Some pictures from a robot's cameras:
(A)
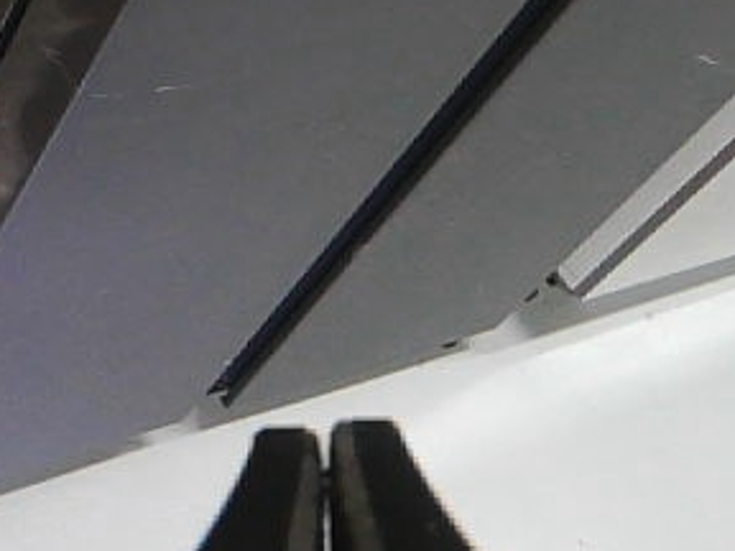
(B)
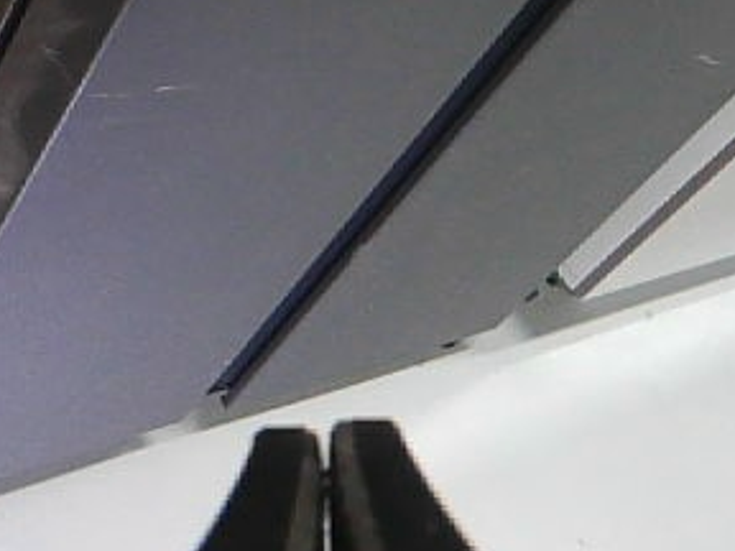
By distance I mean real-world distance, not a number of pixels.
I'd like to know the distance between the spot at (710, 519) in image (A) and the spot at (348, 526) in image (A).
~5.5 feet

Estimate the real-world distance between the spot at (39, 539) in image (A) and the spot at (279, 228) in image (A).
~1.4 feet

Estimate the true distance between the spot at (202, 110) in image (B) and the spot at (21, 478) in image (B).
~1.9 feet

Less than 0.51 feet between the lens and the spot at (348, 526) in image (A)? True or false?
true

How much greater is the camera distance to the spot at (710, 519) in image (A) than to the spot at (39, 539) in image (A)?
~1.6 feet

